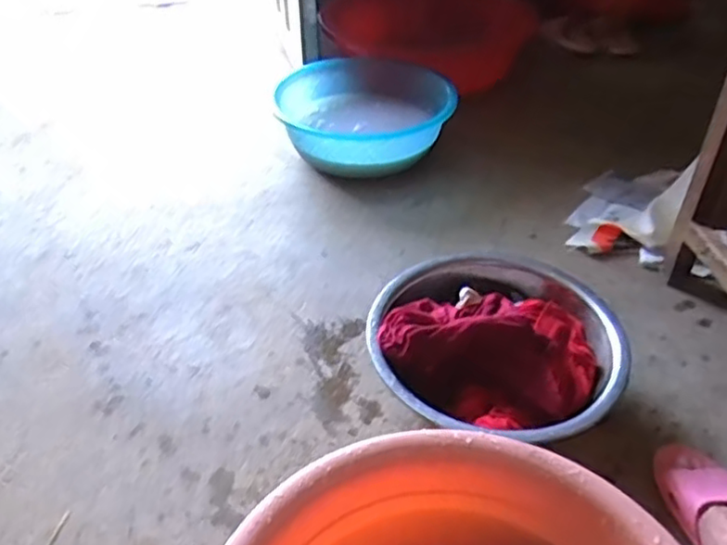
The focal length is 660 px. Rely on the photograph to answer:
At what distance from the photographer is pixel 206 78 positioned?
79.22 inches

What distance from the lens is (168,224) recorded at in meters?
1.274

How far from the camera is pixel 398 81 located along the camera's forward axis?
152.5cm

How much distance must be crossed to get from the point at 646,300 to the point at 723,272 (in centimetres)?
13.6

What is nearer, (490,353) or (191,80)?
(490,353)

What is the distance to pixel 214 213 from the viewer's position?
1314 mm

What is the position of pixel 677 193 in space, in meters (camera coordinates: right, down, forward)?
(0.574, -0.145, 1.213)

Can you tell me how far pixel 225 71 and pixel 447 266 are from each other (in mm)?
1260

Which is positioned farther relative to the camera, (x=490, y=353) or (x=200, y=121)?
(x=200, y=121)

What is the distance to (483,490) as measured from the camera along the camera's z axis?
684 mm

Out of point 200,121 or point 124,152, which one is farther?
point 200,121

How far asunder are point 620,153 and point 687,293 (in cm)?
68.9

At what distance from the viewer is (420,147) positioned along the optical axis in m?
1.348

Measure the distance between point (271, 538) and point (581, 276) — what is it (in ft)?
2.515

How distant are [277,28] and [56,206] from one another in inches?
38.54

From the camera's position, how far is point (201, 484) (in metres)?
0.828

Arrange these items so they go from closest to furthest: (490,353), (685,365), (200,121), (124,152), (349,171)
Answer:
(490,353) < (685,365) < (349,171) < (124,152) < (200,121)

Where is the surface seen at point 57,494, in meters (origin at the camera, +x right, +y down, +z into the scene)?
(-0.381, 0.277, 0.821)

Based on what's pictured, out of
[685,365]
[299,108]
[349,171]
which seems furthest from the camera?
[299,108]

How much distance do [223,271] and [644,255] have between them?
744 mm

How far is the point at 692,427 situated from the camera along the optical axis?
0.889 metres

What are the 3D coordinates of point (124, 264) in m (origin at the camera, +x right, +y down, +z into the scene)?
(-0.425, -0.014, 1.178)

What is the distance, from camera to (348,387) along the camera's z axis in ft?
3.111
